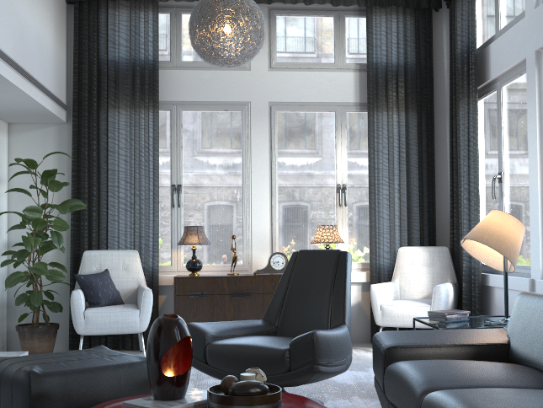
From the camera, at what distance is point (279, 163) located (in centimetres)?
648

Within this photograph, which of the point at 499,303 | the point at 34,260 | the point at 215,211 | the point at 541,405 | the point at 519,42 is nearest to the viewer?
the point at 541,405

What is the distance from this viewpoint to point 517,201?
5.24m

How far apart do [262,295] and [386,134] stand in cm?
178

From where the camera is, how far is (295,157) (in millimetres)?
6488

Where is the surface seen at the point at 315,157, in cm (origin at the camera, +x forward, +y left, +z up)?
(650, -38, 41)

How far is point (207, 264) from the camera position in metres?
6.40

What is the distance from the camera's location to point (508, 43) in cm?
524

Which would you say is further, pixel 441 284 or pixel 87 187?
pixel 87 187

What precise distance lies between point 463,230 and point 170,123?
261cm

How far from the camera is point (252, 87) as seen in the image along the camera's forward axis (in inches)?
255

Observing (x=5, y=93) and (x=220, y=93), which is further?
(x=220, y=93)

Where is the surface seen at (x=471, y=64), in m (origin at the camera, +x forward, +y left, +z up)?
(5.77, -1.56, 1.09)

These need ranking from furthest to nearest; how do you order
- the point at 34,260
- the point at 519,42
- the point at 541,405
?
1. the point at 34,260
2. the point at 519,42
3. the point at 541,405

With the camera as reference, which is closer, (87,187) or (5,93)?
(5,93)

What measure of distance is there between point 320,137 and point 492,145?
59.2 inches

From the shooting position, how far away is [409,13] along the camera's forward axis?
647cm

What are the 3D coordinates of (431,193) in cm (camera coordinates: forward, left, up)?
(641, -139, 9)

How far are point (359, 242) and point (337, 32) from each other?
1.85 metres

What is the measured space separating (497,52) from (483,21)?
0.61 meters

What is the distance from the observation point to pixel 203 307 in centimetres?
587

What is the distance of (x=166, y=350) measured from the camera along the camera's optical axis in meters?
2.46

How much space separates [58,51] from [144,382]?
12.1 ft
